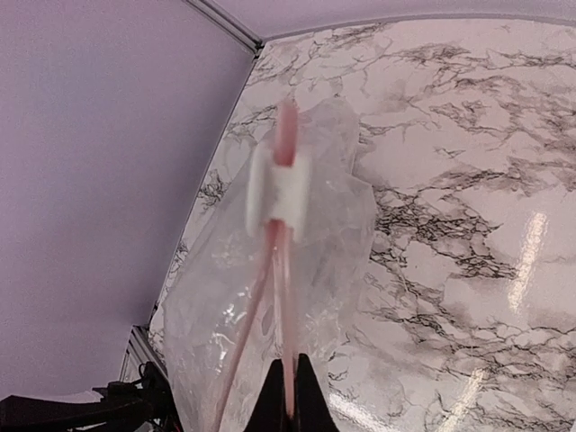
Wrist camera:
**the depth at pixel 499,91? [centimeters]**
about 27.3 centimetres

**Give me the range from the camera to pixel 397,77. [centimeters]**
about 37.1 centimetres

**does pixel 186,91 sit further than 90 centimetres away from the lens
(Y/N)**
N

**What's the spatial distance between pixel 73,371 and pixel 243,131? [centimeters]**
about 66.4 centimetres

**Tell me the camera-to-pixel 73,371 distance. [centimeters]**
about 54.7 centimetres

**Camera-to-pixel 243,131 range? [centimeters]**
about 56.0 centimetres

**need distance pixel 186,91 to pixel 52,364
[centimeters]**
about 68.3 centimetres

